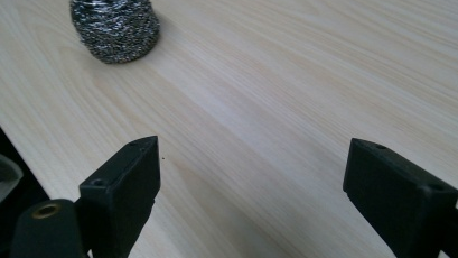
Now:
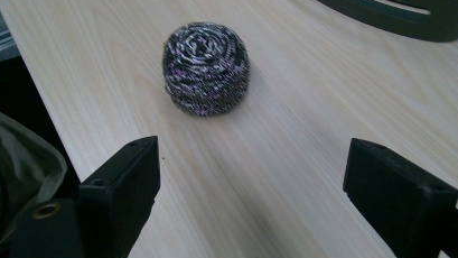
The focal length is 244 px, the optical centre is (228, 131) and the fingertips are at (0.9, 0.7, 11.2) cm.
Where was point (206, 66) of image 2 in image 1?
[106, 6]
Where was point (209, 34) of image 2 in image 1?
out of view
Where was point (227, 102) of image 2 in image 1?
[137, 40]
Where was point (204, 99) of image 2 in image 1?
[112, 37]
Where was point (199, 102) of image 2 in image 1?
[110, 42]
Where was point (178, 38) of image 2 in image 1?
out of view
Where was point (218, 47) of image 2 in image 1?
out of view
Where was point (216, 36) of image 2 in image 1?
out of view
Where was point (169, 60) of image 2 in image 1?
[74, 7]
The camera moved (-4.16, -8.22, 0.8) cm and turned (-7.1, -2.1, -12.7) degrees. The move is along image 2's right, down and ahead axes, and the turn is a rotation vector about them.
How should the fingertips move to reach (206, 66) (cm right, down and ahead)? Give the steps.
Same point in image 1: (106, 6)
Lens distortion: small
Corrected for the turn = (106, 6) rotated by (7.1, 2.1, 12.7) degrees = (143, -58)
Shift in y = -58 - 66 = -124 px
Pixels from centre = -58 - 131 = -189 px
Depth = (focal length × move down - pixels from centre × move ahead) / shift = (244 × (-8.22) - (-189) × 0.8) / (-124) = (-2005.68 - (-151.2)) / (-124) = -1854.48 / (-124) = 15.0 cm
Right of the camera = (x - centre x) × depth / focal length = (206 - 228) × 15.0 / 244 = -1.4 cm
Down from the camera = (y - centre y) × depth / focal length = (66 - 131) × 15.0 / 244 = -4.0 cm
From the fingertips = (right, down, depth) - fingertips = (-1.4, -4.0, 15.0) - (0.9, 0.7, 11.2) = (-2.3, -4.7, 3.8) cm
Is that point where the fingertips would close? no
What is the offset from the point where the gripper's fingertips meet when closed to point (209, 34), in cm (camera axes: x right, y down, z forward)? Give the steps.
Same point in image 1: out of view, so can't triangulate
Depth by eye ≈ 15.8 cm
Right of the camera = (x - centre x) × depth / focal length = (209 - 228) × 15.8 / 244 = -1.2 cm
Down from the camera = (y - centre y) × depth / focal length = (34 - 131) × 15.8 / 244 = -6.3 cm
From the fingertips = (right, down, depth) - fingertips = (-1.2, -6.3, 15.8) - (0.9, 0.7, 11.2) = (-2.1, -7.0, 4.6) cm
Is that point where the fingertips would close? no
